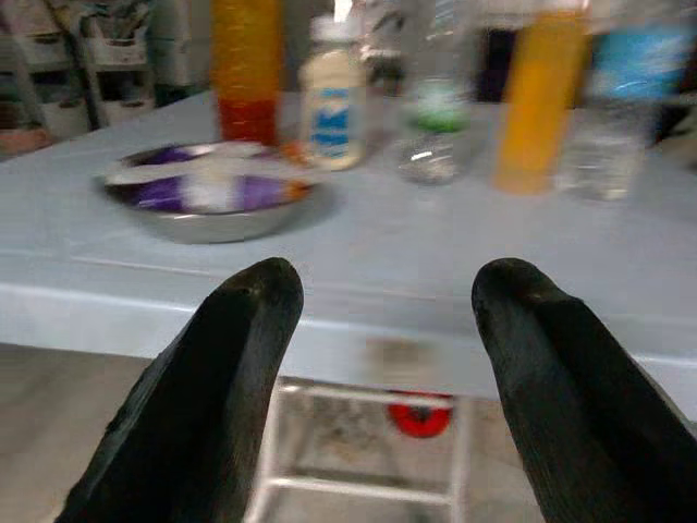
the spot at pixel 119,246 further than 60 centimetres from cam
no
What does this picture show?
A blurry view past two dark gripper fingers shows a pale table holding several bottles and a metal dish with a purple and white item in it.
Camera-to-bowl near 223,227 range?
roughly 27.0 centimetres
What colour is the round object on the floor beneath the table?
Red
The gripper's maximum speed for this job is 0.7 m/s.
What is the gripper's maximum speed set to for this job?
The maximum speed is set to 0.7 m/s.
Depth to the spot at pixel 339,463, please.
roughly 94.6 centimetres
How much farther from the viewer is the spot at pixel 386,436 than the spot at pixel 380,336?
roughly 80.4 centimetres
